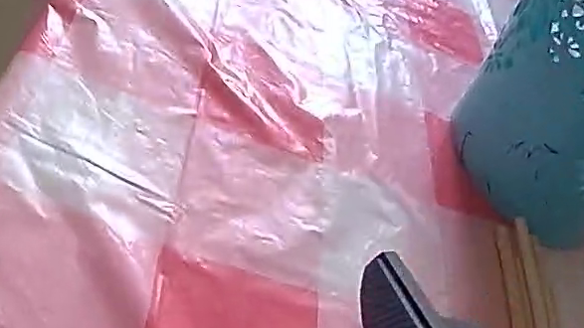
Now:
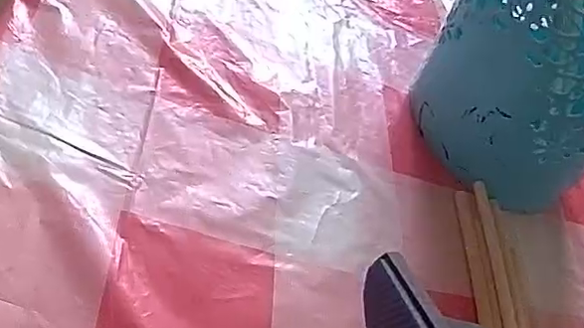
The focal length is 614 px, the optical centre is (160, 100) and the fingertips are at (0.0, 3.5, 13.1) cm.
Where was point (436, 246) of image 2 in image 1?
[477, 284]
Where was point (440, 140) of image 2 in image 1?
[482, 173]
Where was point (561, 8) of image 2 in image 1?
out of view
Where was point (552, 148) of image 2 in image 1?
out of view
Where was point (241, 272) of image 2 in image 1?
[285, 312]
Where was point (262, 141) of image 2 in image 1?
[305, 171]
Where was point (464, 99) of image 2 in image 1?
[510, 133]
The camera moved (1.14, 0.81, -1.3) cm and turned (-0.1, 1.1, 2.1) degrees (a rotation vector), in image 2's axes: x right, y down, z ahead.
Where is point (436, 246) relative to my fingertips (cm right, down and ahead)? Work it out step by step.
Same point in image 1: (477, 284)
Lens distortion: too large to triangulate
Depth by eye ≈ 22.6 cm
Right of the camera ≈ 11.2 cm
Down from the camera ≈ 5.9 cm
From the fingertips = (right, down, depth) - fingertips = (11.2, 5.9, 22.6) - (0.0, 3.5, 13.1) = (11.2, 2.4, 9.5) cm
If I closed now, would that point be between the fingertips? no
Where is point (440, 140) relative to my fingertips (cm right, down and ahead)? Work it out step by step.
Same point in image 1: (482, 173)
Lens distortion: too large to triangulate
Depth by eye ≈ 26.0 cm
Right of the camera ≈ 12.8 cm
Down from the camera ≈ 1.9 cm
From the fingertips = (right, down, depth) - fingertips = (12.8, 1.9, 26.0) - (0.0, 3.5, 13.1) = (12.8, -1.6, 12.9) cm
If I closed now, would that point be between the fingertips? no
